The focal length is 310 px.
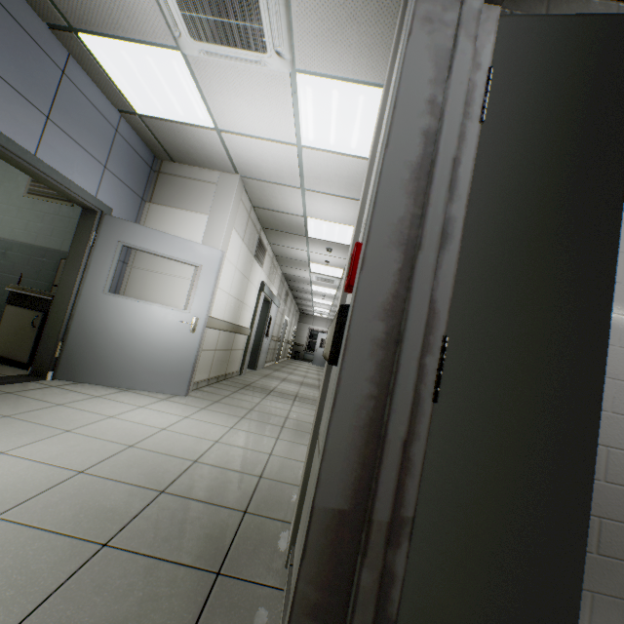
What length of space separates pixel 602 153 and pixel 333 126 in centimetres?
291

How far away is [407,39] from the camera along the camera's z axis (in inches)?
35.8

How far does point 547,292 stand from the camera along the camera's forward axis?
0.79 metres

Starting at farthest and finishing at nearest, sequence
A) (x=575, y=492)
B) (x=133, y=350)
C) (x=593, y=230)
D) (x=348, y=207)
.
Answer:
(x=348, y=207)
(x=133, y=350)
(x=593, y=230)
(x=575, y=492)

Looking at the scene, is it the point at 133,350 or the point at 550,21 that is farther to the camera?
the point at 133,350

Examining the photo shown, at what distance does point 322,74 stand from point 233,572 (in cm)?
346

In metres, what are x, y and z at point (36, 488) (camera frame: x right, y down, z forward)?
(-1.41, 0.91, 1.60)

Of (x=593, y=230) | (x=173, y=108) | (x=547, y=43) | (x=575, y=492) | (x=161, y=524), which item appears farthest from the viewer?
(x=173, y=108)

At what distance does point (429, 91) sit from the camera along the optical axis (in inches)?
35.0

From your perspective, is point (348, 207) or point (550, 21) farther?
point (348, 207)

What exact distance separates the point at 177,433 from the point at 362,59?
3.49 metres

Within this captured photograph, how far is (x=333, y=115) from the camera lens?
10.2 feet

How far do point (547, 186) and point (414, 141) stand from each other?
0.37 metres

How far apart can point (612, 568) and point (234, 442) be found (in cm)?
258

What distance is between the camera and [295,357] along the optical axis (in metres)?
21.7

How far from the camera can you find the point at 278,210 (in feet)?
18.5

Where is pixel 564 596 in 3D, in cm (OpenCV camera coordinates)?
(56, 63, 69)

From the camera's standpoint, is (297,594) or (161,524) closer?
(297,594)

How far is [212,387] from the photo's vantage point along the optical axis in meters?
5.26

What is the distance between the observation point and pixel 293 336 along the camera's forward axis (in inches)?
840

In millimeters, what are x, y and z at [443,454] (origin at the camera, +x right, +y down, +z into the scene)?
(328, 357, 780)

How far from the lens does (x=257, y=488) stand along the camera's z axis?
211 centimetres

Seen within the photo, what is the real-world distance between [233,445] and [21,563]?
5.67 ft
